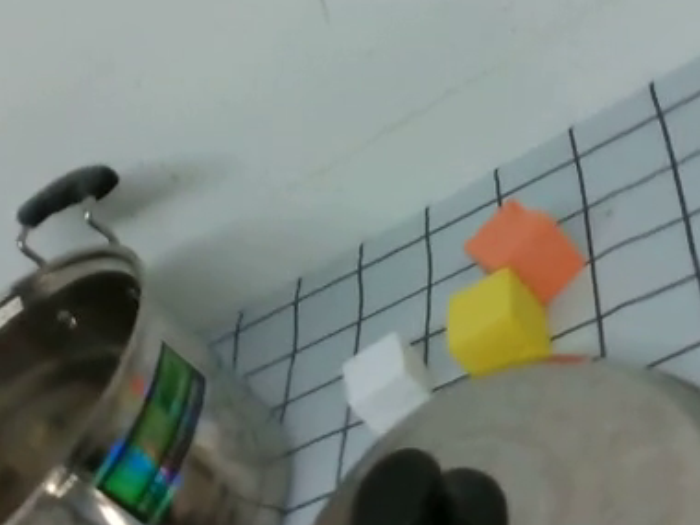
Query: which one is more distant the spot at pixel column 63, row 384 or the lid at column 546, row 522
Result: The spot at pixel column 63, row 384.
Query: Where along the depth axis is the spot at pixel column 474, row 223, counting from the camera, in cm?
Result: Approximately 64.0 centimetres.
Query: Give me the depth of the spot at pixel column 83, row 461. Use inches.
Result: Approximately 18.6 inches.
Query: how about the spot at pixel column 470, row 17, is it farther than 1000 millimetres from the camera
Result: No.
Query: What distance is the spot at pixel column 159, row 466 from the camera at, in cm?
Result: Approximately 49.9 centimetres.
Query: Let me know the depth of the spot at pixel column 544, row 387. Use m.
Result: Approximately 0.478 metres.
